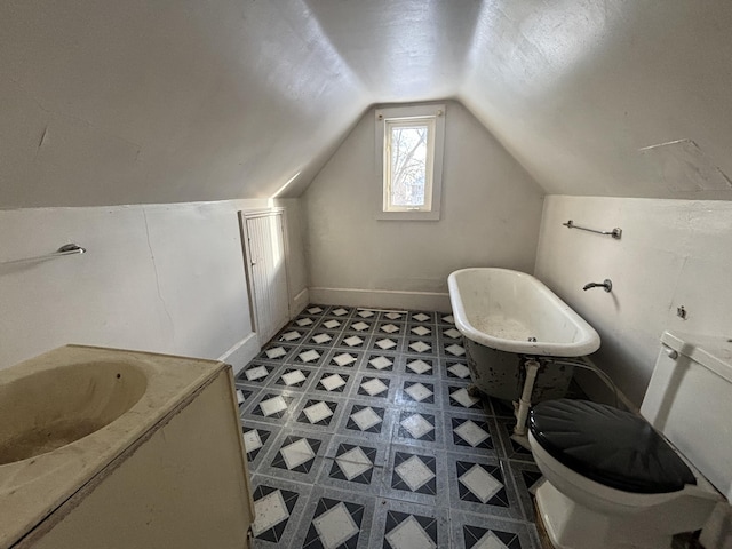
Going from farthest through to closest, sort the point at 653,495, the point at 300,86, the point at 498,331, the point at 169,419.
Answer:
the point at 498,331, the point at 300,86, the point at 653,495, the point at 169,419

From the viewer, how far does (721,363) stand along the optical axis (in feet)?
2.87

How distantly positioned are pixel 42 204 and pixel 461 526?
1.96 m

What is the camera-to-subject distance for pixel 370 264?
10.7 ft

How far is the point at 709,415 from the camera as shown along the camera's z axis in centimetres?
89

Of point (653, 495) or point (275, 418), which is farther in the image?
point (275, 418)

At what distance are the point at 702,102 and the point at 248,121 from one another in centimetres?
168

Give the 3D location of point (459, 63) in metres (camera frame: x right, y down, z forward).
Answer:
(0.57, -1.28, 1.84)

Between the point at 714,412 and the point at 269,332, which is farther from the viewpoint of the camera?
the point at 269,332

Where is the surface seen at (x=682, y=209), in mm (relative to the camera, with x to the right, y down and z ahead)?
(1311, -268, 1259)

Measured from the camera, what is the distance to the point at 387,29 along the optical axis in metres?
1.39

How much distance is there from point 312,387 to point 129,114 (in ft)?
5.66

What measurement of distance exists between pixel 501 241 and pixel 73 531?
10.2 feet

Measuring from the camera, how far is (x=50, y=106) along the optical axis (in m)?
0.82

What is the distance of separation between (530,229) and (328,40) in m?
2.34

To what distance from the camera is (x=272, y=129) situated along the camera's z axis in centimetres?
173

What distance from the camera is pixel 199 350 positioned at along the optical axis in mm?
1870

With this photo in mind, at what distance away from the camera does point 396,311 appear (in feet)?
10.8

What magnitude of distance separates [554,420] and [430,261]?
216 centimetres

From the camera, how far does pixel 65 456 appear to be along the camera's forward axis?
0.57m

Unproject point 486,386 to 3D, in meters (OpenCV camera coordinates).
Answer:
(0.70, 0.64, 1.76)

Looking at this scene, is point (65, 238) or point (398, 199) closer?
point (65, 238)

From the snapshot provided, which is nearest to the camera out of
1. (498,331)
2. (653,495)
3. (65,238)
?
(653,495)
